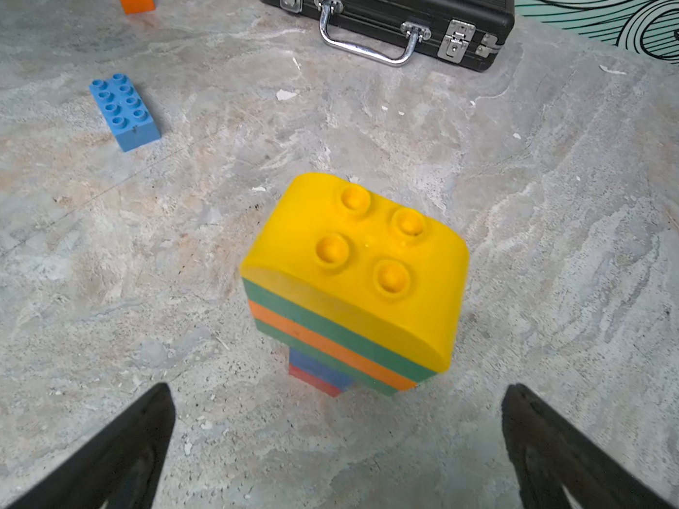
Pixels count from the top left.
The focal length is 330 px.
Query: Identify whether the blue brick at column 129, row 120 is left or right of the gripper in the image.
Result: Easy: left.
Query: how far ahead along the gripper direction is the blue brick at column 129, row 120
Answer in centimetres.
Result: Still 20.8 cm.
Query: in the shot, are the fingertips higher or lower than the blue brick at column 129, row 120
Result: The fingertips are lower in the shot.
